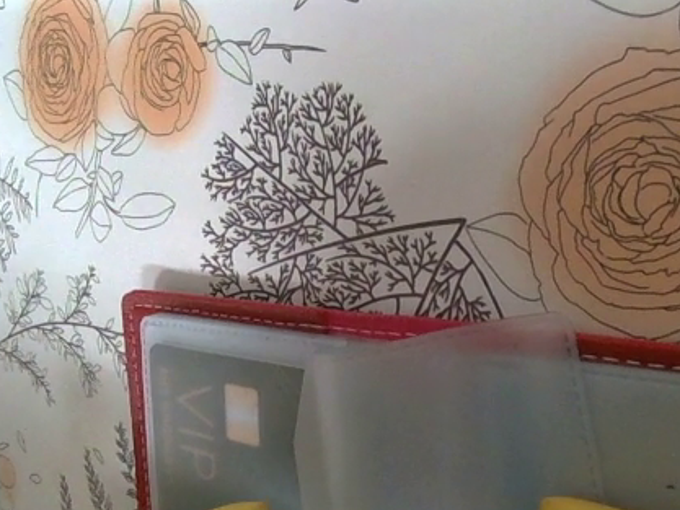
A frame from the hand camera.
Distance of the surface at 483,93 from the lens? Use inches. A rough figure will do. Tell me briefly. Relative to the camera, the surface at 483,93 sits at a depth of 4 inches.
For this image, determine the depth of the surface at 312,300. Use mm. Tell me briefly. Seen from the camera, the surface at 312,300 lies at a depth of 121 millimeters.
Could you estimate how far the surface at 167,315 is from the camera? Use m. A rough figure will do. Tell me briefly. The estimated depth of the surface at 167,315 from the camera is 0.13 meters.
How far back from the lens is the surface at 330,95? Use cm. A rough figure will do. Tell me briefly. Measured from the camera, the surface at 330,95 is 11 centimeters away.
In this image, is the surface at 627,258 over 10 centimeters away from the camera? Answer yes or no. No
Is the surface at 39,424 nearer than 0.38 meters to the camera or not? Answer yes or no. Yes
